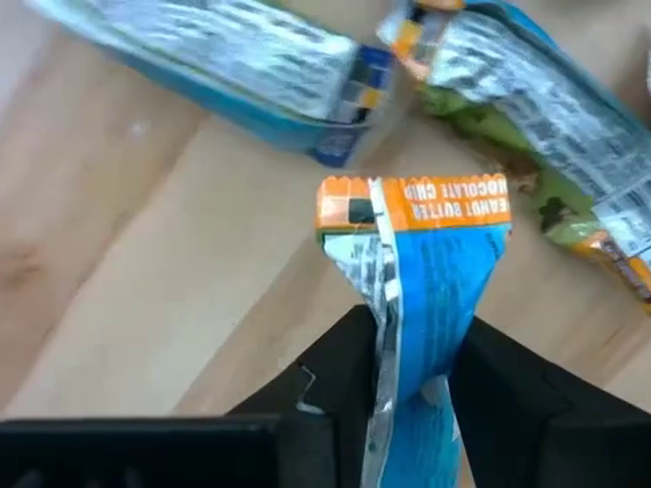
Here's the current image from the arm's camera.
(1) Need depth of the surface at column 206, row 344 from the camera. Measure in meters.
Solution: 0.149
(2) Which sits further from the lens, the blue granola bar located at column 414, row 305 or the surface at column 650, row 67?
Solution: surface at column 650, row 67
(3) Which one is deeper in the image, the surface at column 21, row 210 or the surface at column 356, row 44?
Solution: surface at column 21, row 210
